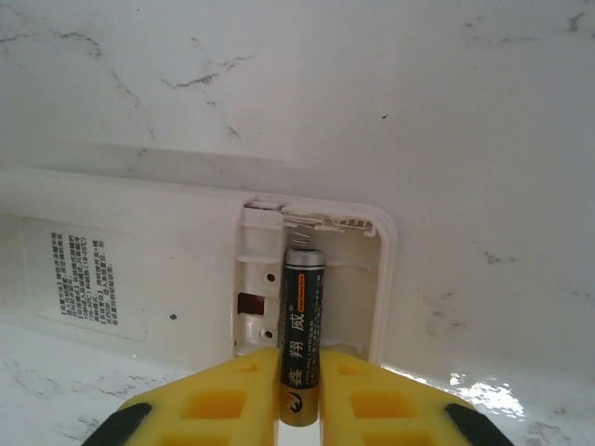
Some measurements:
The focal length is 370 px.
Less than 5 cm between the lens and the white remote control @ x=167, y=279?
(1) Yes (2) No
(2)
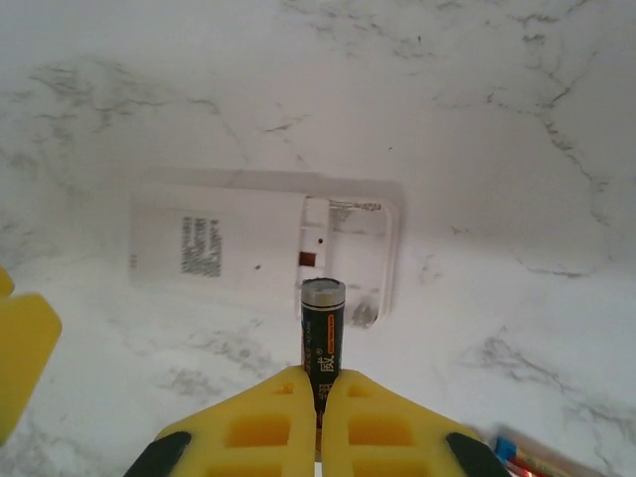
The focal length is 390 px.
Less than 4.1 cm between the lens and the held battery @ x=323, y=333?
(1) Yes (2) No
(2)
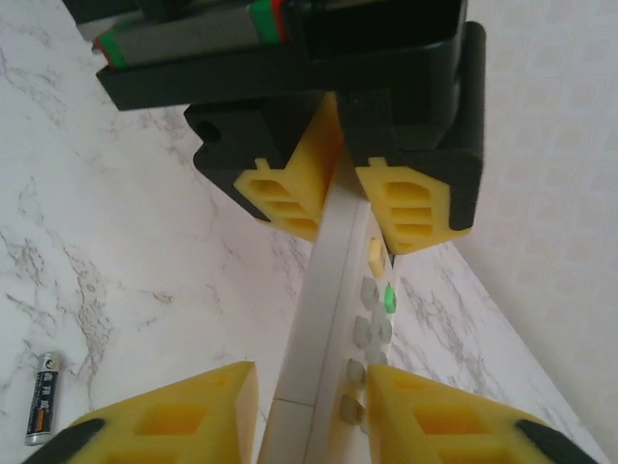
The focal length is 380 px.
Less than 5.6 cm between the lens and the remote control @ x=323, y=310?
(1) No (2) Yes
(1)
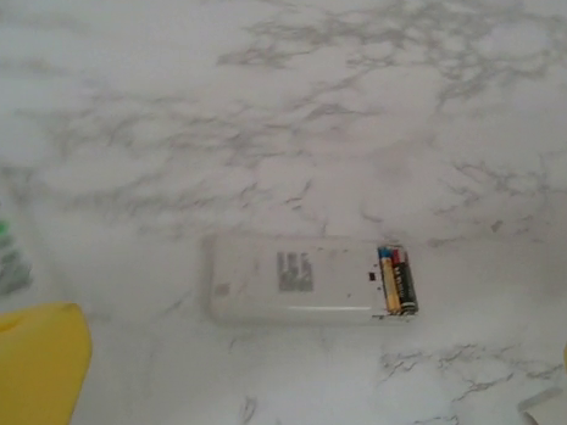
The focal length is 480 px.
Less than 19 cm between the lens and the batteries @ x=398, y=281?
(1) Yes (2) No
(2)
